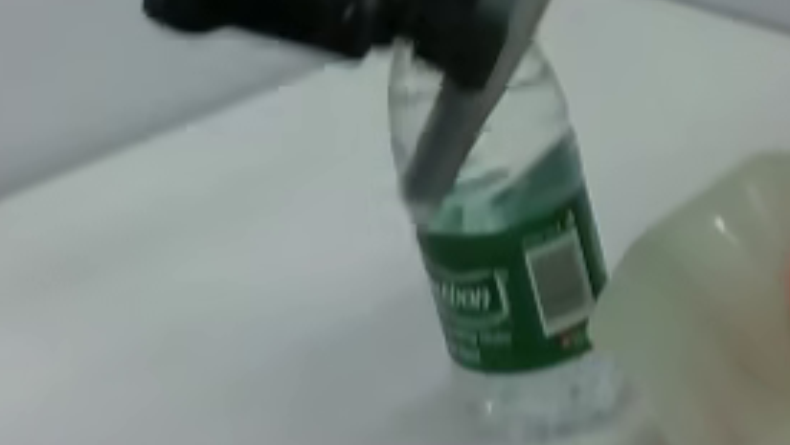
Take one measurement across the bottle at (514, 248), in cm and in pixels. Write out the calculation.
True size ≈ 5.7 cm
Edge pixels: (425, 269), (593, 230)
Apparent size = √((593 − 425)² + (269 − 230)²) = 172 px
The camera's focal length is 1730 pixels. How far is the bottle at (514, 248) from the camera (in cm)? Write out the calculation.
Distance from the camera = focal length × true size / apparent size = 1730 × 5.7 / 172 = 57.3 cm
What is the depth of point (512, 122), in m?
0.56
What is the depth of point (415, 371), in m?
0.65
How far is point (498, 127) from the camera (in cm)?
55.4
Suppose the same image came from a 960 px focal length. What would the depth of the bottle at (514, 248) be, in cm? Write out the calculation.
Distance from the camera = focal length × true size / apparent size = 960 × 5.7 / 172 = 31.8 cm
